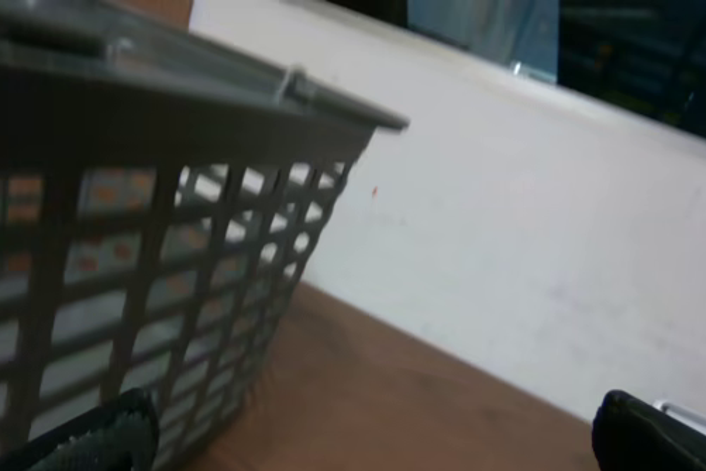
Q1. how far to the grey basket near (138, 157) from the fingertips
No need to be exact.
A1. It's 4 inches.

